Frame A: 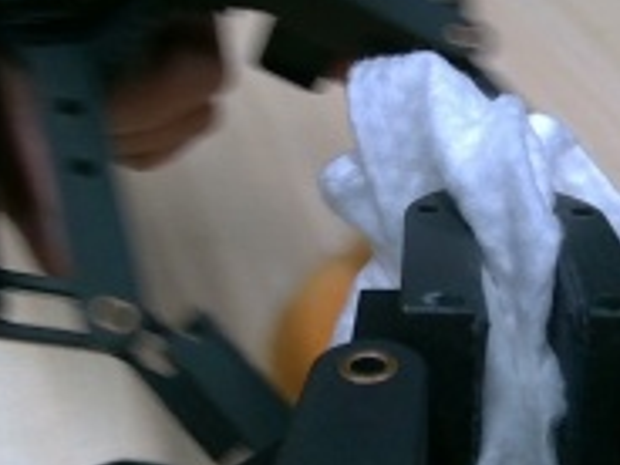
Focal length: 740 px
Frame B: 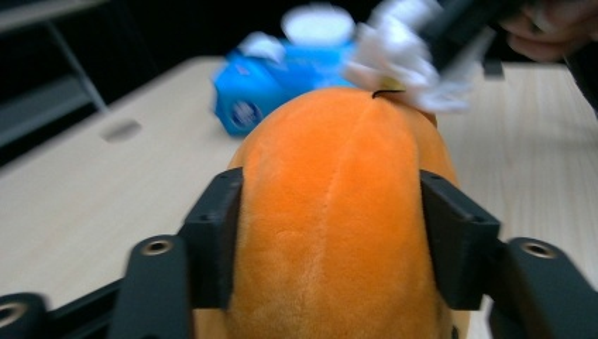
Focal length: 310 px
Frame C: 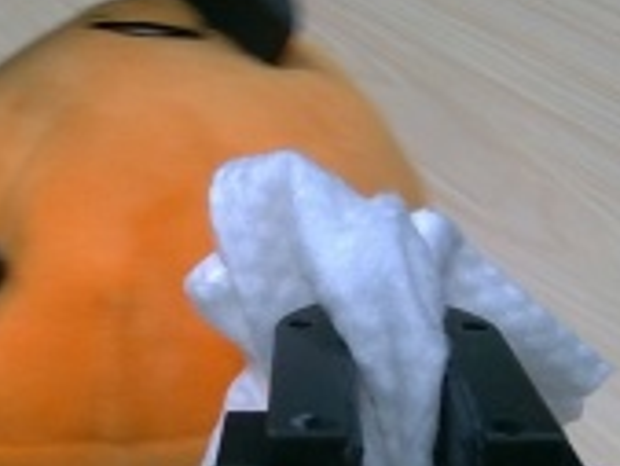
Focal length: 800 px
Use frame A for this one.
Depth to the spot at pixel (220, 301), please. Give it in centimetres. Roughly 24.6 centimeters.
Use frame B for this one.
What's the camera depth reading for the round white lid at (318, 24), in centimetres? Roughly 38.2 centimeters.
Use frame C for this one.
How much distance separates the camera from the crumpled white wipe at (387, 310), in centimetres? Roughly 9.2 centimeters.
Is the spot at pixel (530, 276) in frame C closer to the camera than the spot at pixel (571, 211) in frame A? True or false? False.
